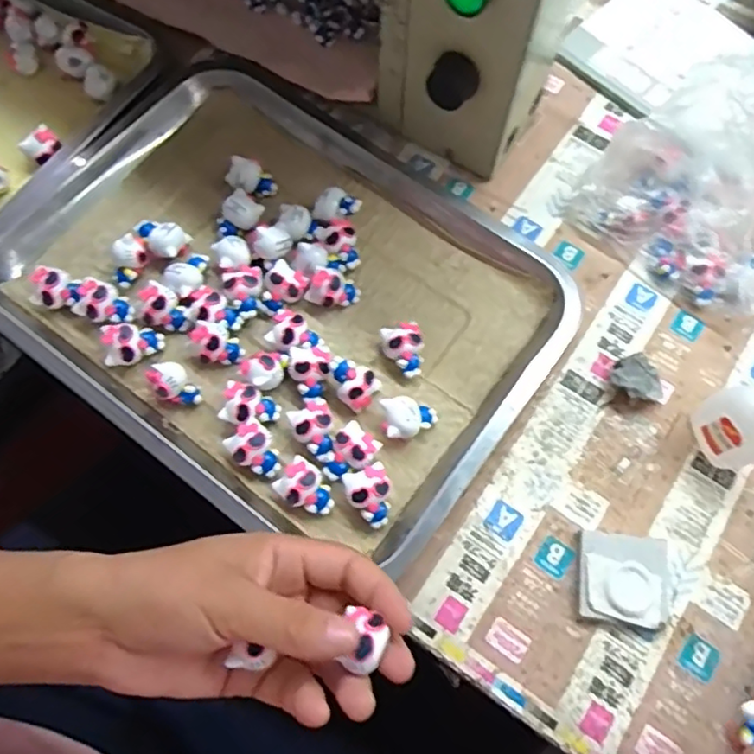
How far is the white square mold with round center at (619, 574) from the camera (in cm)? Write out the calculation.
Edge pixels: (626, 535), (626, 624)
Physical size ≈ 5.2 cm
Size in the image = 624 − 535 = 89 px
Focal length ≈ 610 px
Depth = focal length × physical size ÷ size in the image = 610 × 5.2 ÷ 89 = 35.6 cm
